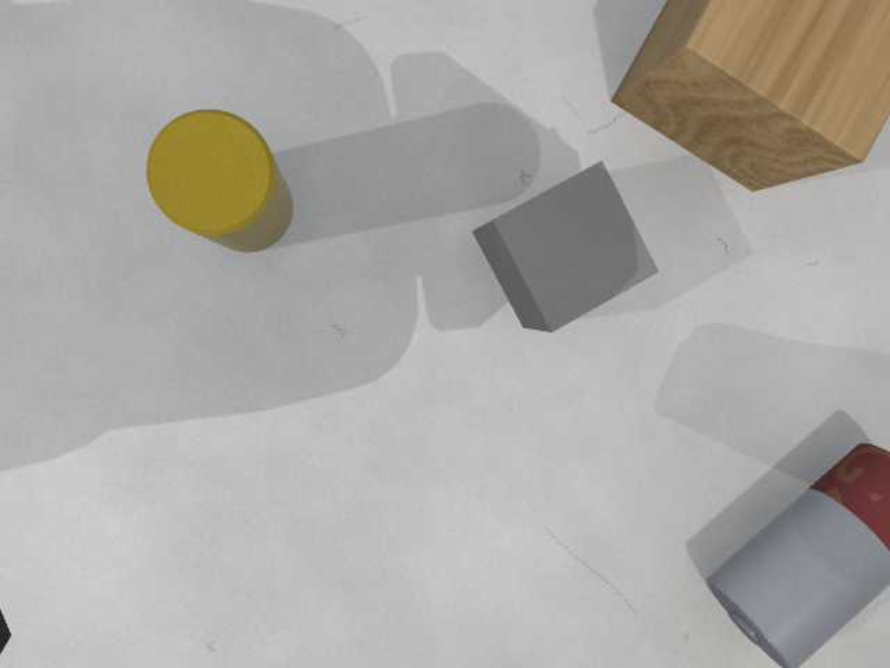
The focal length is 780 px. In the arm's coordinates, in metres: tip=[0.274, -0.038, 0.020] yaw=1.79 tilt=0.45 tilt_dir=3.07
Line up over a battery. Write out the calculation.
Battery: pixel (814, 561)
Going straight down, the gripper lands at: (396, 415)
Gap right in the image ≈ 0.088 m
Gap up in the image ≈ -0.035 m
Image right, in the arm's axes = (cos(yaw), sin(yaw)) = (cos(1.79), sin(1.79)) = (-0.217, 0.976)
Image up, in the arm's axes = (-sin(yaw), cos(yaw)) = (-0.976, -0.217)
Move = gap right · image right + gap up · image up = 0.088 · (-0.217, 0.976) + (-0.035) · (-0.976, -0.217) = (0.015, 0.093) m
Goal = tip + move = (0.274, -0.038) + (0.015, 0.093) = (0.289, 0.055) m
Distance to move = √(0.015² + 0.093²) = 0.094 m
Lined up already (within 0.02 m)? 0.094 ≥ 0.02, so no
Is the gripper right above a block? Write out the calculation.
Block: pixel (765, 84)
Going straight down, the gripper lands at: (396, 415)
Gap right in the image ≈ 0.069 m
Gap up in the image ≈ 0.062 m
Image right, in the arm's axes = (cos(yaw), sin(yaw)) = (cos(1.79), sin(1.79)) = (-0.217, 0.976)
Image up, in the arm's axes = (-sin(yaw), cos(yaw)) = (-0.976, -0.217)
Move = gap right · image right + gap up · image up = 0.069 · (-0.217, 0.976) + 0.062 · (-0.976, -0.217) = (-0.075, 0.054) m
Goal = tip + move = (0.274, -0.038) + (-0.075, 0.054) = (0.199, 0.016) m
Distance to move = √((-0.075)² + 0.054²) = 0.092 m
Lined up (within 0.02 m)? 0.092 ≥ 0.02, so no
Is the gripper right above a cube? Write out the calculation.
Cube: pixel (566, 251)
Going straight down, the gripper lands at: (396, 415)
Gap right in the image ≈ 0.034 m
Gap up in the image ≈ 0.034 m
Image right, in the arm's axes = (cos(yaw), sin(yaw)) = (cos(1.79), sin(1.79)) = (-0.217, 0.976)
Image up, in the arm's axes = (-sin(yaw), cos(yaw)) = (-0.976, -0.217)
Move = gap right · image right + gap up · image up = 0.034 · (-0.217, 0.976) + 0.034 · (-0.976, -0.217) = (-0.041, 0.026) m
Goal = tip + move = (0.274, -0.038) + (-0.041, 0.026) = (0.233, -0.012) m
Distance to move = √((-0.041)² + 0.026²) = 0.049 m
Lined up (within 0.02 m)? 0.049 ≥ 0.02, so no
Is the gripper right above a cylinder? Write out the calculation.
Cylinder: pixel (220, 180)
Going straight down, the gripper lands at: (396, 415)
Gap right in the image ≈ -0.029 m
Gap up in the image ≈ 0.048 m
Image right, in the arm's axes = (cos(yaw), sin(yaw)) = (cos(1.79), sin(1.79)) = (-0.217, 0.976)
Image up, in the arm's axes = (-sin(yaw), cos(yaw)) = (-0.976, -0.217)
Move = gap right · image right + gap up · image up = -0.029 · (-0.217, 0.976) + 0.048 · (-0.976, -0.217) = (-0.041, -0.039) m
Goal = tip + move = (0.274, -0.038) + (-0.041, -0.039) = (0.233, -0.077) m
Distance to move = √((-0.041)² + (-0.039)²) = 0.057 m
Lined up (within 0.02 m)? 0.057 ≥ 0.02, so no
